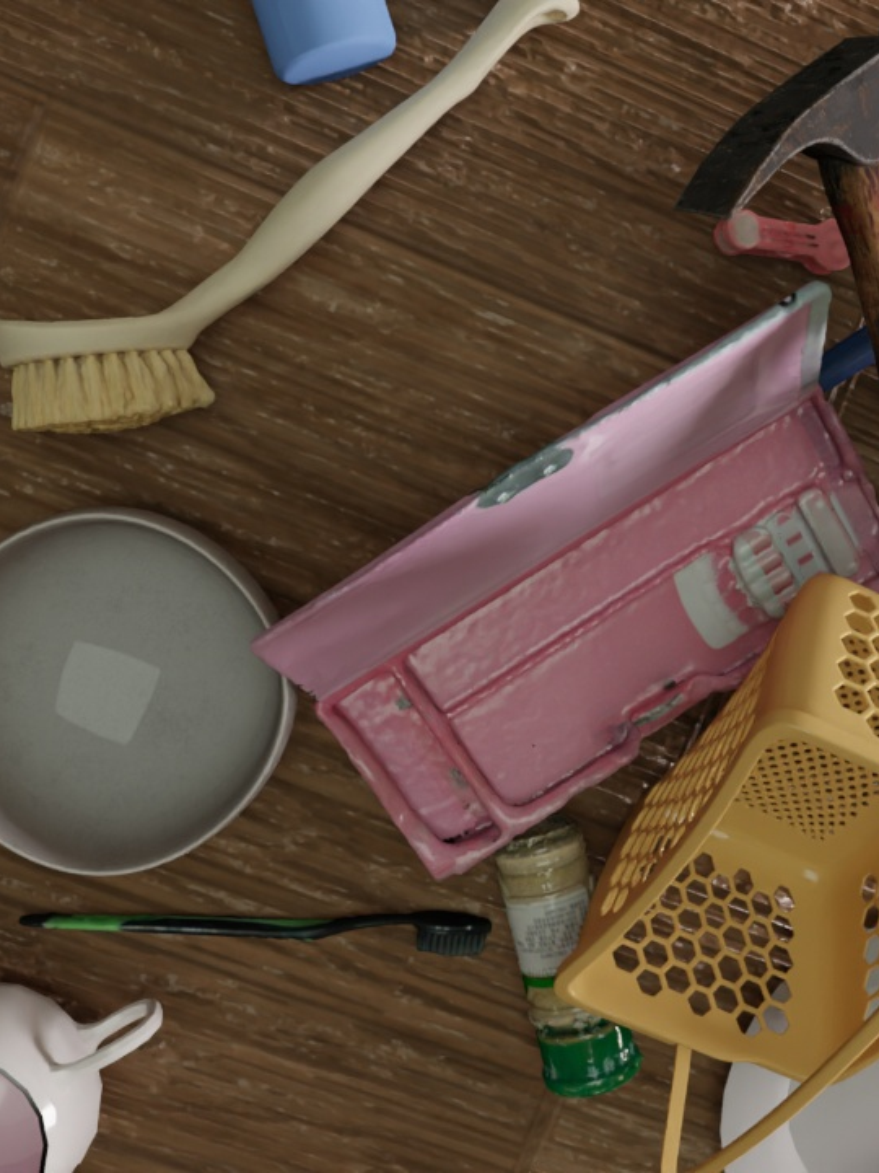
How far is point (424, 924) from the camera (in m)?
0.600
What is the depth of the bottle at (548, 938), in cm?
61.0
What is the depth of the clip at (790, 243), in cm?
61.2
